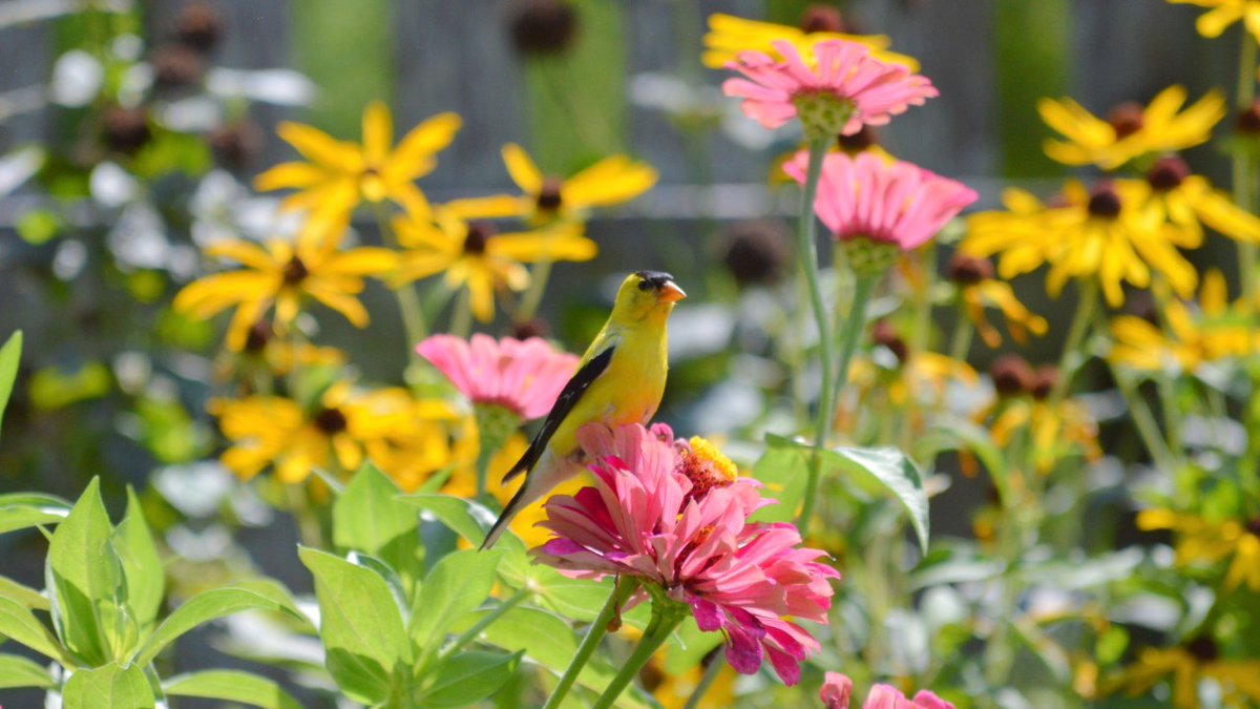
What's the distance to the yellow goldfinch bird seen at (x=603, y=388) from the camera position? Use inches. ~32.0 inches
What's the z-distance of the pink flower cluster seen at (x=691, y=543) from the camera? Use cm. ~65.2 centimeters
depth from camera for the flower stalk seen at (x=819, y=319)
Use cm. ~77.9 centimeters
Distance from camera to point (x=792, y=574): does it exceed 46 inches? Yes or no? no
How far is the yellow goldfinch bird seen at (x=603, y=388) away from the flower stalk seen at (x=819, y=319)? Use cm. ~9.1 centimeters
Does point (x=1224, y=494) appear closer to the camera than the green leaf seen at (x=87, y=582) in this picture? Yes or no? no
